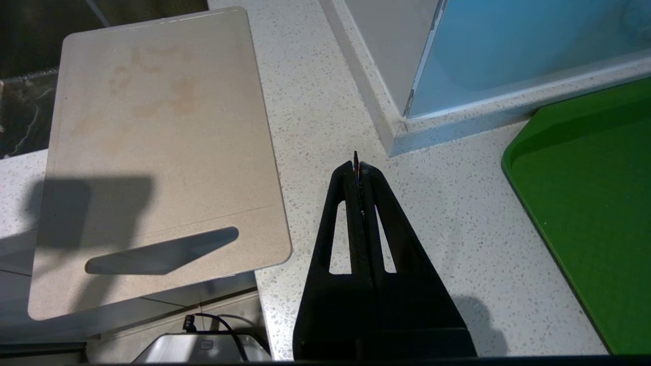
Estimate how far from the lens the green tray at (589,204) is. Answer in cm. Looks like 33.8 cm.
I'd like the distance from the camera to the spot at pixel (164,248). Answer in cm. About 31.6 cm.
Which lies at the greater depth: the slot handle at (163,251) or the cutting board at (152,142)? It would be the cutting board.
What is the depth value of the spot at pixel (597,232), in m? Approximately 0.324 m.
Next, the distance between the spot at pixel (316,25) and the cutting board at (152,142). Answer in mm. Estimated: 271 mm.
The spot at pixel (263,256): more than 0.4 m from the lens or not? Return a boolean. False
